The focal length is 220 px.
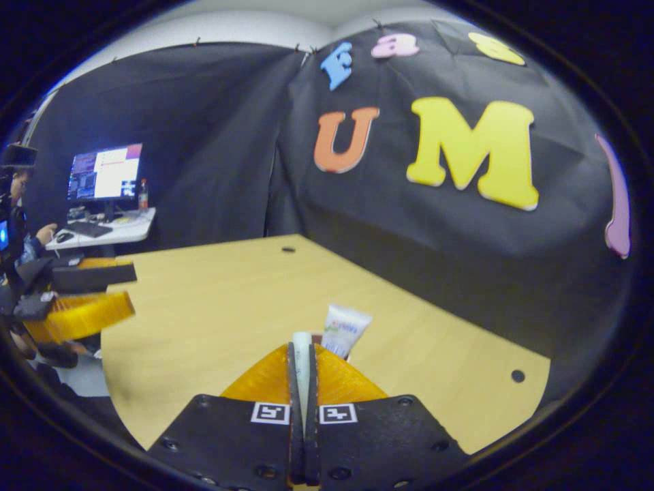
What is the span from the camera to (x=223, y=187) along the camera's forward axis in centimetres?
106.6

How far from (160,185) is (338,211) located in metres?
1.00

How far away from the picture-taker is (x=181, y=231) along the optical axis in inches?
39.58

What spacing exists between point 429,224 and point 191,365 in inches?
25.59

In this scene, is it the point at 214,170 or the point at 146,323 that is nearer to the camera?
the point at 146,323

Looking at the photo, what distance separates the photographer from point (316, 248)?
911 millimetres

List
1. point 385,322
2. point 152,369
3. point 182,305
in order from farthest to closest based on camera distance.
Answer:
point 385,322
point 182,305
point 152,369

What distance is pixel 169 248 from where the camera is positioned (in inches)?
39.55

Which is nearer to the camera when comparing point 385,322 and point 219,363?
point 219,363

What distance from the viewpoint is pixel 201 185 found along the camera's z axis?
1.00m

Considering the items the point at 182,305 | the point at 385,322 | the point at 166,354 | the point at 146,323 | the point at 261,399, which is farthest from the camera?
the point at 385,322

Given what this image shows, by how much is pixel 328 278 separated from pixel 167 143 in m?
1.21

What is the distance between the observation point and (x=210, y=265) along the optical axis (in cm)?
62.0

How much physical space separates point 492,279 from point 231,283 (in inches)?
26.86

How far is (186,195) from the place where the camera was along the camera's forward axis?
3.206 feet

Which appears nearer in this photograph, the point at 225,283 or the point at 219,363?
the point at 219,363

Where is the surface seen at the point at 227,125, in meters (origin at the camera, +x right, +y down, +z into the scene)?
(-0.545, -0.788, 0.971)

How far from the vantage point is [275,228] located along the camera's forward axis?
121.6 centimetres

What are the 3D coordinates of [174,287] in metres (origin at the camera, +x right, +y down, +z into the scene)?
(-0.397, 0.122, 0.456)

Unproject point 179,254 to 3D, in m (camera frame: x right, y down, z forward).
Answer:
(-0.524, 0.033, 0.648)

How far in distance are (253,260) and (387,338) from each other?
1.670 feet

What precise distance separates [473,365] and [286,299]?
490 mm

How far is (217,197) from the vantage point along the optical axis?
1.06 m
